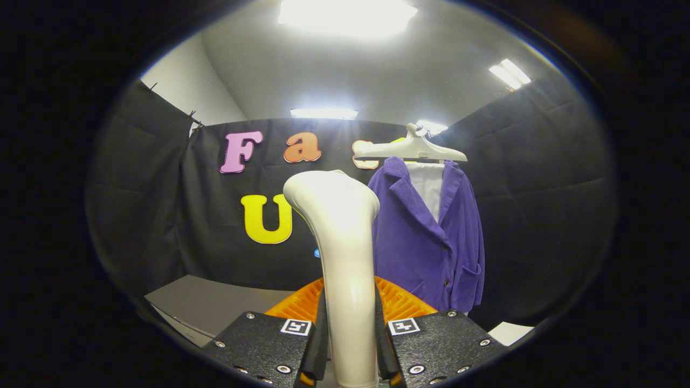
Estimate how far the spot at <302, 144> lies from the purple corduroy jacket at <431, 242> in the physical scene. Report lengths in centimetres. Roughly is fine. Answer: 94
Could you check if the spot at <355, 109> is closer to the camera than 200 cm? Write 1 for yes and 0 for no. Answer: 0
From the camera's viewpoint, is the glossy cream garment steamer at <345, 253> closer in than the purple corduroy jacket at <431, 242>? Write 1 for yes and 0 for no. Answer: 1
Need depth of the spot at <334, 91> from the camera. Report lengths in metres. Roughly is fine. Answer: 2.02
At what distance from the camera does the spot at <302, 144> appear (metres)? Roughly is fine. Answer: 1.01
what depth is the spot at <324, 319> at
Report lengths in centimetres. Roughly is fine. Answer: 8
